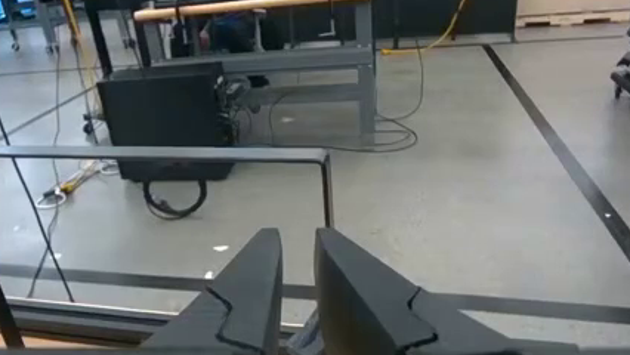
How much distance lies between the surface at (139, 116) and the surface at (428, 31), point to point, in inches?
The distance is about 96.1 inches.
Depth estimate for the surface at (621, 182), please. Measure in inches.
The depth is 86.9 inches.
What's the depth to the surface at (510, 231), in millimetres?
Approximately 1945 millimetres.
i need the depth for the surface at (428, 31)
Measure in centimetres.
373.0 centimetres.
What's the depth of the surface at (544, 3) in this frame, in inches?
I'd estimate 150.3 inches.
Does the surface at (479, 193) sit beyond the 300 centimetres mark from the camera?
No.
